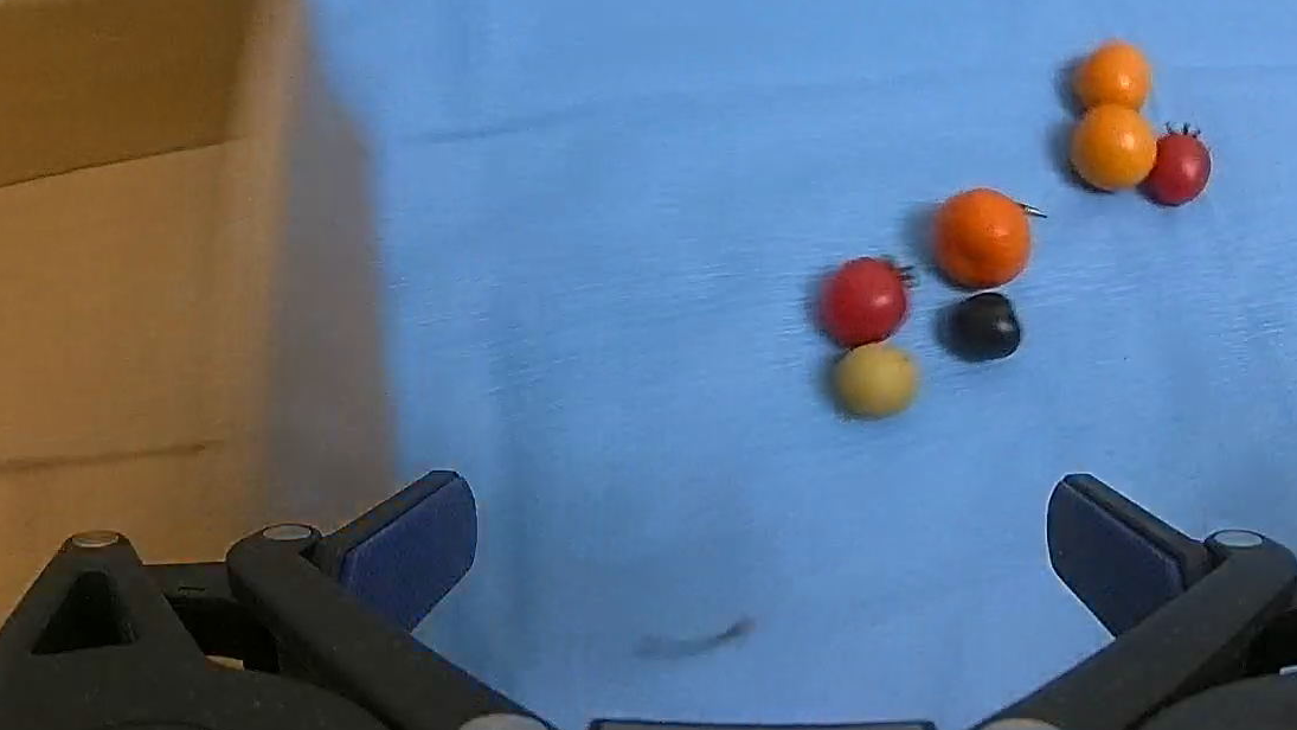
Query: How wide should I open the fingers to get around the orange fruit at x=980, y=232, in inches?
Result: I'd estimate 1.4 in.
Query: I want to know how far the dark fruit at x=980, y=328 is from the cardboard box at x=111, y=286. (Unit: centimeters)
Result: My estimate is 33.2 cm.
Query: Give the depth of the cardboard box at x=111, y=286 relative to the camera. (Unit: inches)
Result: Approximately 10.6 in.
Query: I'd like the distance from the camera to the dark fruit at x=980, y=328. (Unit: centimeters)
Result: 31.3 cm from the camera.
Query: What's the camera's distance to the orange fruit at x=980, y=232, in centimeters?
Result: Depth: 31.6 cm.
